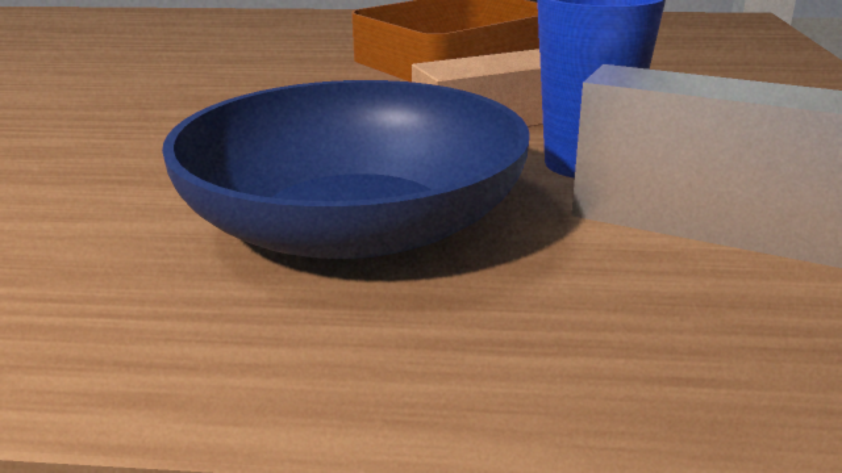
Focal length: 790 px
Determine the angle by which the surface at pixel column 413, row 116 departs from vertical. about 29°
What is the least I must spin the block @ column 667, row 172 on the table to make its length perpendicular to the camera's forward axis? about 27°
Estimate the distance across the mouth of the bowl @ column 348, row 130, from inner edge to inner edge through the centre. about 15.8 cm
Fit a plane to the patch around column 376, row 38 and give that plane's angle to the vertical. about 0°
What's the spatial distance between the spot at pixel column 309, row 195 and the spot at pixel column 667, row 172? about 17.5 cm
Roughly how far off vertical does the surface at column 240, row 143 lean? about 37°
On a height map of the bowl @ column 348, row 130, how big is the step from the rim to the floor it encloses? about 4.1 cm
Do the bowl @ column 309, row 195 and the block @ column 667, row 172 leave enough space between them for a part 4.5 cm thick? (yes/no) no
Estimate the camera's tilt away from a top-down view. about 63°
